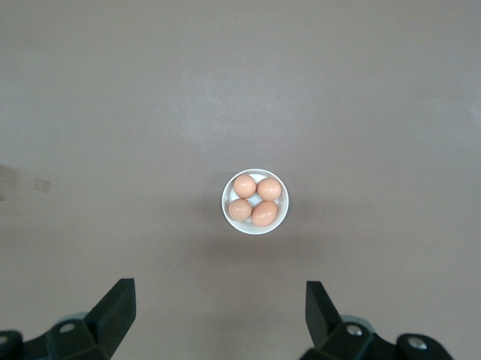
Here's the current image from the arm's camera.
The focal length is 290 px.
[request] If I'm looking through this camera, how far away is the egg at (264,214)?
[reply] 52.0 cm
[request] Edge to edge, how wide is the egg at (264,214)?
[reply] 4.5 cm
[request] Would you mind estimating how wide the white bowl is?
[reply] 12.0 cm
[request] need distance the egg at (264,214) to the white bowl at (246,226)
[reply] 4.4 cm
